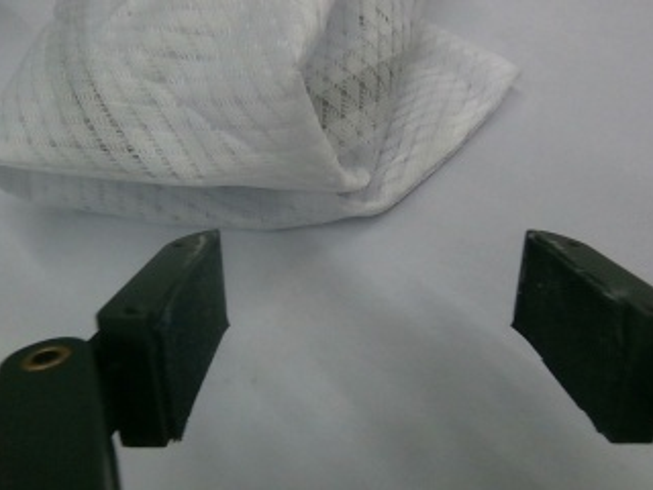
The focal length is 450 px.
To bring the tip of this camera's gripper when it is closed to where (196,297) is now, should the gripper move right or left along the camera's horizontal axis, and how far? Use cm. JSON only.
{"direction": "left", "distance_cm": 3.7}

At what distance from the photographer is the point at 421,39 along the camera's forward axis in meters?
0.190

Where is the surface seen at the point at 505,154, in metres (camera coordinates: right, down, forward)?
(0.065, -0.033, 0.158)

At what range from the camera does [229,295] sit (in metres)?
0.139

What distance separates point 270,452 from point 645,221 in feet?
0.445

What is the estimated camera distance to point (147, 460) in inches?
4.64

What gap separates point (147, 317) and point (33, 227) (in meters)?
0.123

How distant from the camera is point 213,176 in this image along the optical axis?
120 millimetres

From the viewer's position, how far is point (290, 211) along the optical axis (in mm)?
149

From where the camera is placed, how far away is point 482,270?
136 millimetres

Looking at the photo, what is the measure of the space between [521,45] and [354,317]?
14.1 cm

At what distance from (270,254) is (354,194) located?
34 millimetres

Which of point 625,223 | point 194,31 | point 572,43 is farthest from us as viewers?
point 572,43

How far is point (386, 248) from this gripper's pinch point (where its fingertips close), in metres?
0.032

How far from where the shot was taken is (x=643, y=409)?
0.208 ft

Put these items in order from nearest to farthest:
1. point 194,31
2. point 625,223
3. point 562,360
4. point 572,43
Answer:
1. point 562,360
2. point 194,31
3. point 625,223
4. point 572,43

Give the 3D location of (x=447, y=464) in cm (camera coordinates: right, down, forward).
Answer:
(3.1, 5.5, 11.0)

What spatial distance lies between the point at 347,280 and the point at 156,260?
6.7cm

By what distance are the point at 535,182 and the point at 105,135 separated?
0.136m

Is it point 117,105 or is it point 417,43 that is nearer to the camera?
point 117,105

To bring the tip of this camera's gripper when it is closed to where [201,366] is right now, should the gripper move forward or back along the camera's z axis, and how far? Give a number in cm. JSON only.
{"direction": "back", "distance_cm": 3.1}

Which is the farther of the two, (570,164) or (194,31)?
(570,164)

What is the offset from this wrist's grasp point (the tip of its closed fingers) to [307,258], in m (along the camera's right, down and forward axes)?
(-0.020, -0.002, 0.031)

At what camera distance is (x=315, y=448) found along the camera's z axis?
11.6 centimetres

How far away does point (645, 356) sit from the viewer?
62mm

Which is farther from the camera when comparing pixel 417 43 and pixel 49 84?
pixel 417 43

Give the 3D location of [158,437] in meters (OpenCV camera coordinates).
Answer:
(-0.025, 0.028, 0.066)
